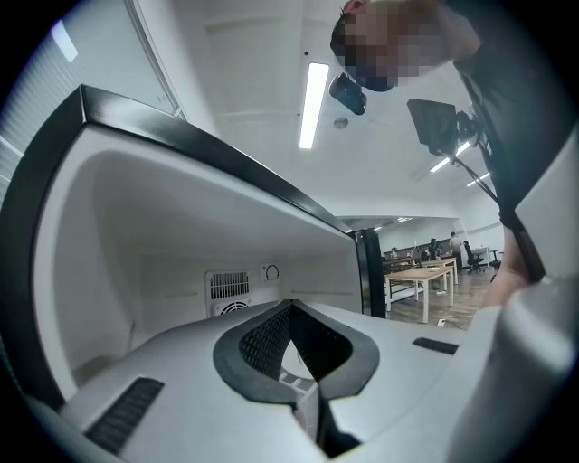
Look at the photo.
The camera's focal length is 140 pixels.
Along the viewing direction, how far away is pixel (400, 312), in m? 1.99
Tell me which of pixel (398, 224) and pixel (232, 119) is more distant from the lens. pixel (398, 224)
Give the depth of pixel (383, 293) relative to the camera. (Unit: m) 0.27
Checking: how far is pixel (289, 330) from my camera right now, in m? 0.10
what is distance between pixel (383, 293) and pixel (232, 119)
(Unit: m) 2.74
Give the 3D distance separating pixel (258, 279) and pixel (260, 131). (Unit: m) 2.68
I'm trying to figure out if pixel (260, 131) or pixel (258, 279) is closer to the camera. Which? pixel (258, 279)
